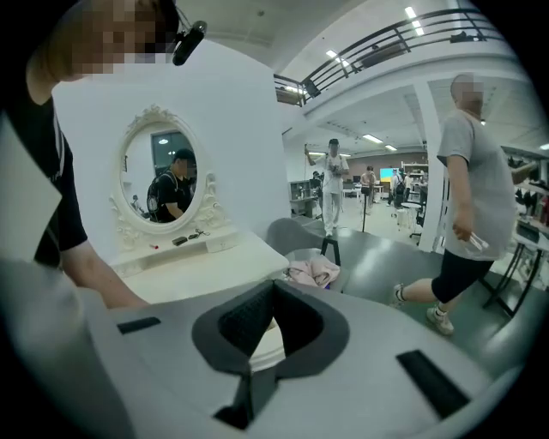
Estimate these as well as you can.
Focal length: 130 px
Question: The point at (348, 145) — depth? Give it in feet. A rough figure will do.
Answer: The depth of the point at (348, 145) is 14 feet.

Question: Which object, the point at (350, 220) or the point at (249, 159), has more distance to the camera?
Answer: Between the point at (350, 220) and the point at (249, 159), the one lying at greater depth is the point at (350, 220).

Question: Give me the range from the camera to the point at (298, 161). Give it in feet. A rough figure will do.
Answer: The point at (298, 161) appears at a camera distance of 14 feet.

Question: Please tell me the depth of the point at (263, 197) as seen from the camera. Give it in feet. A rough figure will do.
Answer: The camera sees the point at (263, 197) at a depth of 3 feet.

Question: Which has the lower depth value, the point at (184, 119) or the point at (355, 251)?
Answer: From the camera's viewpoint, the closer of the point at (184, 119) and the point at (355, 251) is the point at (184, 119).

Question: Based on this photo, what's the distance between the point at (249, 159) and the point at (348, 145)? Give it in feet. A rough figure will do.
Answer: The 3D distance between the point at (249, 159) and the point at (348, 145) comes to 18 feet.

